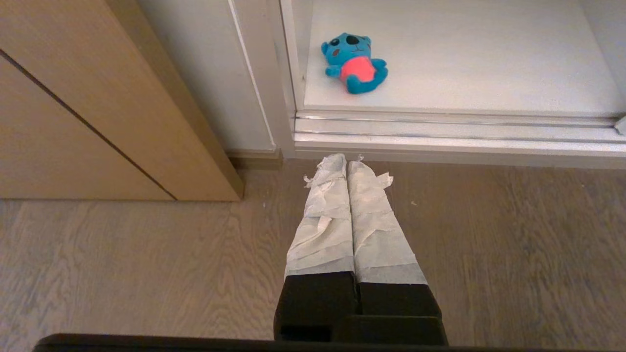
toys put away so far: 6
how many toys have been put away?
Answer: 6 toys
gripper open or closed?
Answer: Closed, or very nearly
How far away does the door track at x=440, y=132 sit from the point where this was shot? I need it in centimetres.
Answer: 71.9 centimetres
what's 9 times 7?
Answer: 63
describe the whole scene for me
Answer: The view looks down on a wood floor, with a light brown wooden panel on the left and a white recess with a metal track along its front edge at the upper right. A small blue plush toy with a pink middle lies in the recess near its left side. Black gripper fingers wrapped in white tape reach up from the bottom of the frame.
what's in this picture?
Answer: A taped two-finger gripper points toward a small blue and pink plush toy sitting on a white surface behind a sliding-door track.
